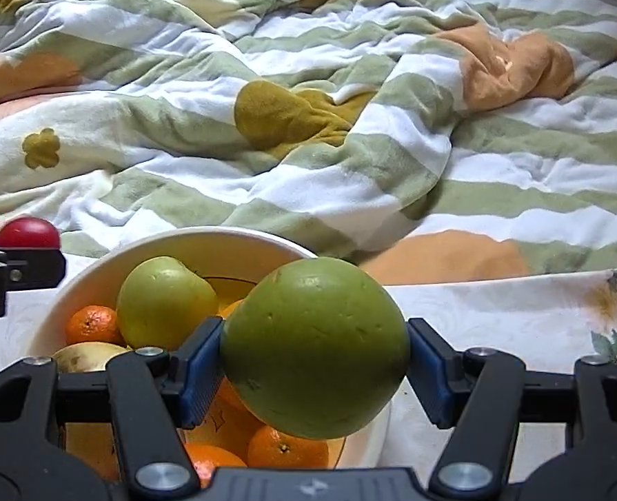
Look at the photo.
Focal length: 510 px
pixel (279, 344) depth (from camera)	0.11 m
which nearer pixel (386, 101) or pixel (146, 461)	pixel (146, 461)
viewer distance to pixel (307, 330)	0.11 m
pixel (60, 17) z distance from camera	0.73 m
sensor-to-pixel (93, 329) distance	0.25 m
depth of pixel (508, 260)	0.46 m
